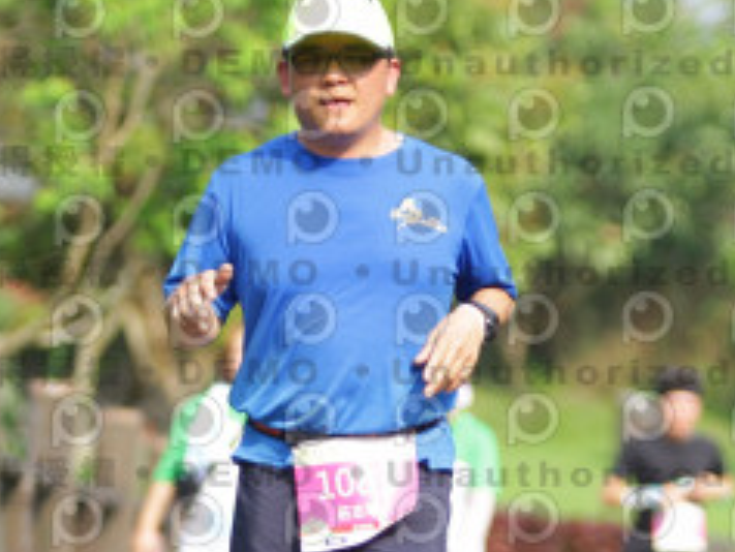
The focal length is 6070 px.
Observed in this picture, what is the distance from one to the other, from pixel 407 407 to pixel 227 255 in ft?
1.98

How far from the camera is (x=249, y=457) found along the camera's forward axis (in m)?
11.9

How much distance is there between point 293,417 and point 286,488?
0.56 ft

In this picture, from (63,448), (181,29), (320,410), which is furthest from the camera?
(181,29)

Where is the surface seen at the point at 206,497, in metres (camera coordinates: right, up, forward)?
(-0.63, -0.87, 23.72)

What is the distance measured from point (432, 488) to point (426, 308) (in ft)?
1.16

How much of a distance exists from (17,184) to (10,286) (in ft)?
21.1

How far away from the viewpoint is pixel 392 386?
11772mm

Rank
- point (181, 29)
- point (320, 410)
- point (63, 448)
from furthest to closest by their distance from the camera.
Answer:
point (181, 29) > point (63, 448) > point (320, 410)

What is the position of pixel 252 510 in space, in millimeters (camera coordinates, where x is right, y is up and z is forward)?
(-224, -458, 11866)

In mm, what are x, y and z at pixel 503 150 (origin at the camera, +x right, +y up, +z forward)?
(1228, 1131, 54633)

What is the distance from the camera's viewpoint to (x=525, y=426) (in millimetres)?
23676

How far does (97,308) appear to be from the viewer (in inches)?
2001

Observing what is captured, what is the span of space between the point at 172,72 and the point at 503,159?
19.9 feet

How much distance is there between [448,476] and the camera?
12.0 meters

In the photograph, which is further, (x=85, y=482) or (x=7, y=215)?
(x=7, y=215)

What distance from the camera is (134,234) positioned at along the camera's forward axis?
169ft

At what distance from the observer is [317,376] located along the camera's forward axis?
11.7 meters

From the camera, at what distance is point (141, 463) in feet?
106

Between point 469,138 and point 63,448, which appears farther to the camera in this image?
point 469,138

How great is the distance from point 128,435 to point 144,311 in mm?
28528

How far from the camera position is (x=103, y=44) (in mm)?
49341

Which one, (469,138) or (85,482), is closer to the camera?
(85,482)
